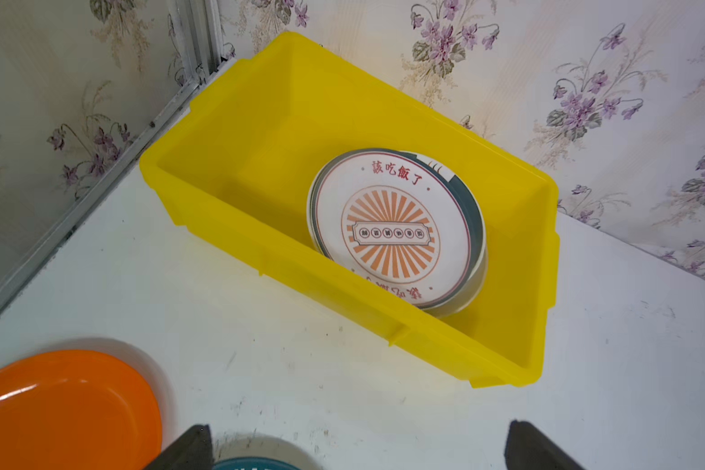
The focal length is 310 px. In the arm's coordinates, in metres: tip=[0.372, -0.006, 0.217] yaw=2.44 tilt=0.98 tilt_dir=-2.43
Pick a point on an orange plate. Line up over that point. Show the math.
Orange plate: at (52, 430)
Spot straight below the gripper: (307, 444)
Error right in the image: about -0.189 m
Error up in the image: about 0.009 m
Image right, in the arm's axes = (cos(yaw), sin(yaw)) = (cos(2.44), sin(2.44)) = (-0.764, 0.645)
Image up, in the arm's axes = (-sin(yaw), cos(yaw)) = (-0.645, -0.764)
Move = error right * image right + error up * image up = -0.189 * (-0.764, 0.645) + 0.009 * (-0.645, -0.764) = (0.139, -0.129) m
Target = tip + move = (0.372, -0.006) + (0.139, -0.129) = (0.511, -0.135) m
Distance to move = sqrt(0.139^2 + (-0.129)^2) = 0.190 m
Already lined up (within 0.02 m)? 0.190 >= 0.02, so no
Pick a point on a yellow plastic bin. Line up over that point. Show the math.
Yellow plastic bin: at (293, 108)
Spot straight below the gripper: (307, 444)
Error right in the image: about -0.049 m
Error up in the image: about 0.379 m
Image right, in the arm's axes = (cos(yaw), sin(yaw)) = (cos(2.44), sin(2.44)) = (-0.764, 0.645)
Image up, in the arm's axes = (-sin(yaw), cos(yaw)) = (-0.645, -0.764)
Move = error right * image right + error up * image up = -0.049 * (-0.764, 0.645) + 0.379 * (-0.645, -0.764) = (-0.207, -0.321) m
Target = tip + move = (0.372, -0.006) + (-0.207, -0.321) = (0.165, -0.327) m
Distance to move = sqrt((-0.207)^2 + (-0.321)^2) = 0.382 m
Already lined up (within 0.02 m)? 0.382 >= 0.02, so no
